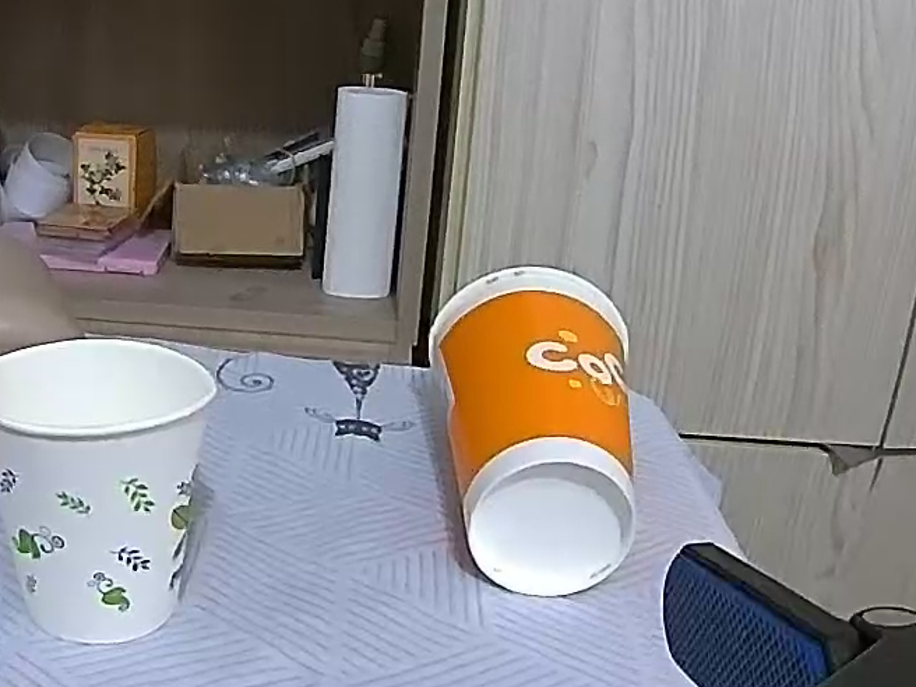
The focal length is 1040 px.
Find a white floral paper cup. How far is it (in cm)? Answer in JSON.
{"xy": [87, 522], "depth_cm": 29.8}
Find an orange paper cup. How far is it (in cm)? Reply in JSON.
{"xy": [529, 345], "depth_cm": 40.6}
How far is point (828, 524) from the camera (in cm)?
83.1
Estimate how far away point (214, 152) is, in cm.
109.2
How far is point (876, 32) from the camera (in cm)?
68.9
